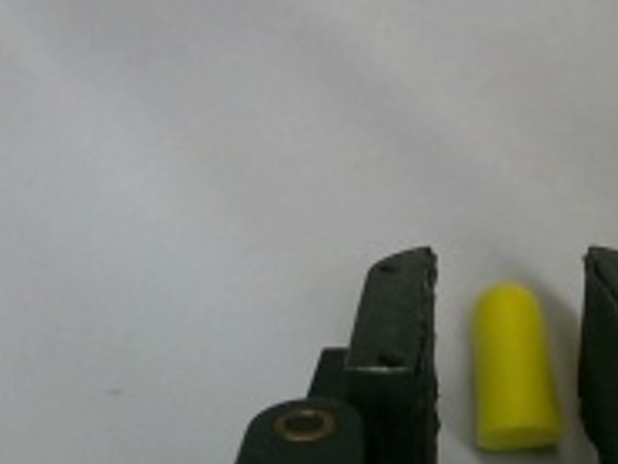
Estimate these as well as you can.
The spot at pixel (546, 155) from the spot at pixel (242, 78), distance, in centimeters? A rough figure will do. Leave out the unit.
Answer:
6
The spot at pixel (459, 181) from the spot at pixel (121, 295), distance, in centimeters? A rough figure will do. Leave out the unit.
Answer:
6
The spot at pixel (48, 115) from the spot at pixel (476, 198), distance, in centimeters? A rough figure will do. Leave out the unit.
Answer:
9
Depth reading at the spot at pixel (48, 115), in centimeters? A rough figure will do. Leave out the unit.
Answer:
16
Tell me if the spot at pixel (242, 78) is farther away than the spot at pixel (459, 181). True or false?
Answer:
True
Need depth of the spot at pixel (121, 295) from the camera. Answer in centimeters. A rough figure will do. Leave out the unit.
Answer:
13
